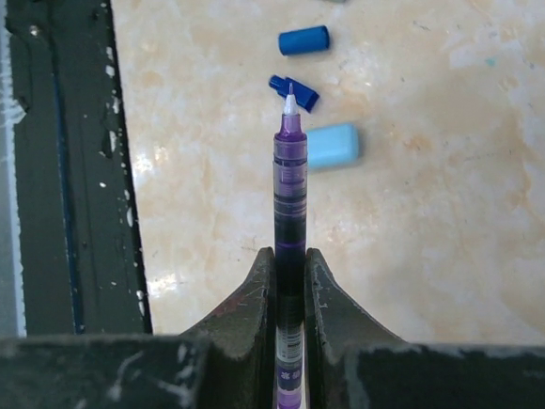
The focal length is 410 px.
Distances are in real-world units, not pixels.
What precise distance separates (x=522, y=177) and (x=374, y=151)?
0.08 meters

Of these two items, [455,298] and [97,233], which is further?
[97,233]

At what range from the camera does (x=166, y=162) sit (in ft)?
1.01

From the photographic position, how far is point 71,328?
0.32m

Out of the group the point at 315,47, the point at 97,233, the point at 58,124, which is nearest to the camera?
the point at 315,47

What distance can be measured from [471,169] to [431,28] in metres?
0.09

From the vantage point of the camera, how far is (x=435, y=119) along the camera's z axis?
227mm

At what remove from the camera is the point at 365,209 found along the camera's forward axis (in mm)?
239

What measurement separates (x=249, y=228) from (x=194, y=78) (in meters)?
0.12

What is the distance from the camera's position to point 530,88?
206mm

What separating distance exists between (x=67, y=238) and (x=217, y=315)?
290 mm

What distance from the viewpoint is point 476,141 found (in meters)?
0.22

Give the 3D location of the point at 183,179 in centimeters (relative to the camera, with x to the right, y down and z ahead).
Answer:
(-6.3, -1.8, 30.0)

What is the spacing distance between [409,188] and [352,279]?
63mm

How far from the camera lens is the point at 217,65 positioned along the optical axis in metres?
0.30

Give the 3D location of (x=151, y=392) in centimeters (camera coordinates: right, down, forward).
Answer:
(-0.9, 1.5, 3.3)

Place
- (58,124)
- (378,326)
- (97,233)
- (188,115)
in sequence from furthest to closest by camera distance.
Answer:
(58,124) > (97,233) > (188,115) > (378,326)

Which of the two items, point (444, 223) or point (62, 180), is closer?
point (444, 223)

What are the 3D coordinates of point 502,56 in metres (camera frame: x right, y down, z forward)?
(0.128, -0.082, 0.215)

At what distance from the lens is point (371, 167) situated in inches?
9.45

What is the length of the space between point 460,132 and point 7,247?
1.212 feet

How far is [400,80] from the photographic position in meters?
0.24
